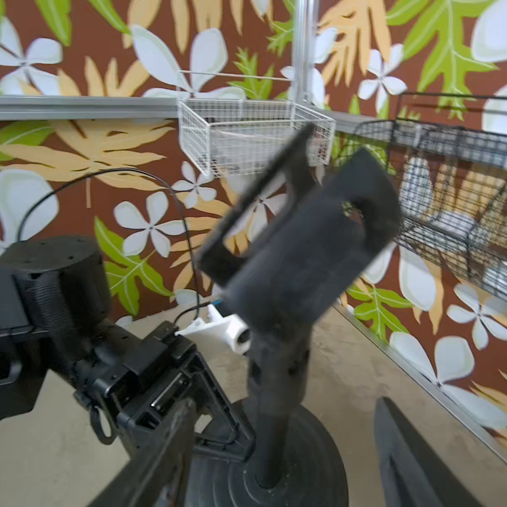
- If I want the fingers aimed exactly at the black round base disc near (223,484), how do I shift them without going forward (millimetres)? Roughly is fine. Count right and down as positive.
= (-39, 120)
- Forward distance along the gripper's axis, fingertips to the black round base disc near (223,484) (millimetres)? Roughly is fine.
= 40
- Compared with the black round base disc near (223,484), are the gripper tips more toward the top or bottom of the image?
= top
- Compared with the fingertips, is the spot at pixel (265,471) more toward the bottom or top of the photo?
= bottom
